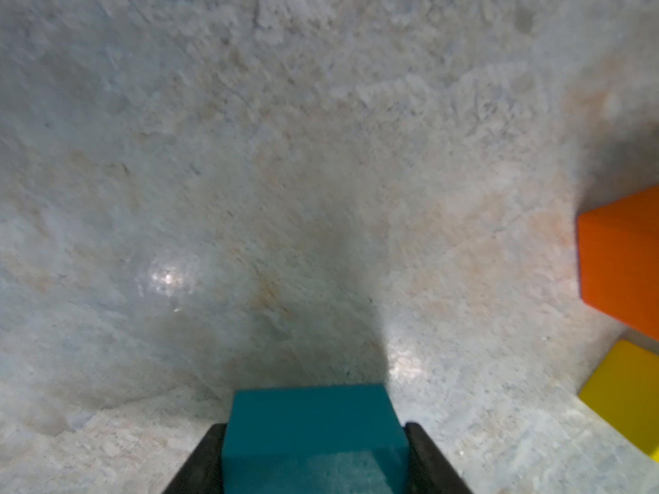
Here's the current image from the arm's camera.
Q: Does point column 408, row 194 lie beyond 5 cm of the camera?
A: Yes.
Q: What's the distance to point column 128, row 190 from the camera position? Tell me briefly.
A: 7.8 cm or so.
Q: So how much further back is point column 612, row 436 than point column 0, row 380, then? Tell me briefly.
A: Around 3.4 cm, I think.
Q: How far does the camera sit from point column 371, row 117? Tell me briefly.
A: Looks like 8.1 cm.
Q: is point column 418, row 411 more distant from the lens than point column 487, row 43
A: Yes.
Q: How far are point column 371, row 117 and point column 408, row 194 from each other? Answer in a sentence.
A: My estimate is 2.2 cm.
